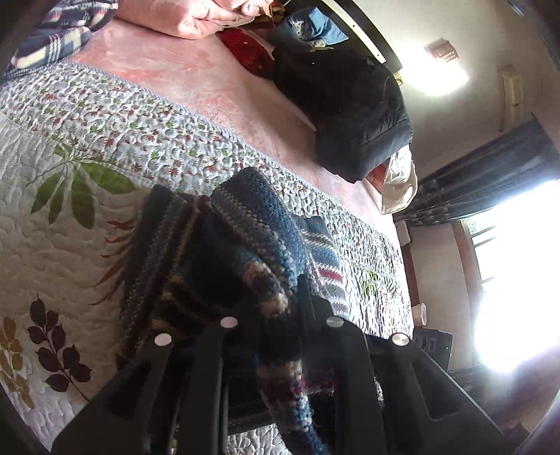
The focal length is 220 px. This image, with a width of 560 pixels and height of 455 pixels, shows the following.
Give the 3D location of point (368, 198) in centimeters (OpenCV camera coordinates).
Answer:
(31.4, -11.4, 72.7)

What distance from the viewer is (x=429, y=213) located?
2.063 meters

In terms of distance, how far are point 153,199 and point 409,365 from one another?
24.8 cm

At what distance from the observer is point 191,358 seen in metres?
0.065

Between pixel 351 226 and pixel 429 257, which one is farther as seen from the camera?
pixel 429 257

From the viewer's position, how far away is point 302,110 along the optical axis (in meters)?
0.628

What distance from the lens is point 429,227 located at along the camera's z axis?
2.132 metres

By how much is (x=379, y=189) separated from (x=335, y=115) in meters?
0.479

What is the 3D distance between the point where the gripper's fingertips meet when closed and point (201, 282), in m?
0.091

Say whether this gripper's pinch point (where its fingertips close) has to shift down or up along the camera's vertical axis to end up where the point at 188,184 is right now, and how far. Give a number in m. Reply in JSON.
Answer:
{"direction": "up", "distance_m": 0.094}

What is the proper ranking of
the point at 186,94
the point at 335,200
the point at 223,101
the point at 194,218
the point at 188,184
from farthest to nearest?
the point at 335,200 → the point at 223,101 → the point at 186,94 → the point at 188,184 → the point at 194,218

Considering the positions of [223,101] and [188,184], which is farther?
[223,101]

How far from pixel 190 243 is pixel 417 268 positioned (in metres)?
2.592

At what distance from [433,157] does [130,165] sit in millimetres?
3132

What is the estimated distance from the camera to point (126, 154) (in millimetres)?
203

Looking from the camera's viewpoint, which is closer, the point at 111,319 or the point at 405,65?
the point at 111,319

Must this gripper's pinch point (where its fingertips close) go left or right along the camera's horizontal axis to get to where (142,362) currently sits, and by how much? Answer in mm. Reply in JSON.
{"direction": "left", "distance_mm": 49}

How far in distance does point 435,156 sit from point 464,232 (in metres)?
1.100

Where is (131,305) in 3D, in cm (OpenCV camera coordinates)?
(-13.6, 6.8, 15.2)

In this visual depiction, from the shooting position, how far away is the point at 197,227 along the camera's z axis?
229 mm

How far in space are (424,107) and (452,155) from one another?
75.2 cm

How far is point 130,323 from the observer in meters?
0.147

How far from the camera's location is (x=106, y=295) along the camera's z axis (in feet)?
0.490

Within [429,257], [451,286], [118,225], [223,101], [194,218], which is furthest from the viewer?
[429,257]

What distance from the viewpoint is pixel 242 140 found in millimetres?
374

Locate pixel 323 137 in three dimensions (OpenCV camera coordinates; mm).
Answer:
(102, -221, 477)

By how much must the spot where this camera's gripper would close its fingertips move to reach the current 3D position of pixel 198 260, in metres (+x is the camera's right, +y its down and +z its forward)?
(-0.077, -0.006, 0.060)
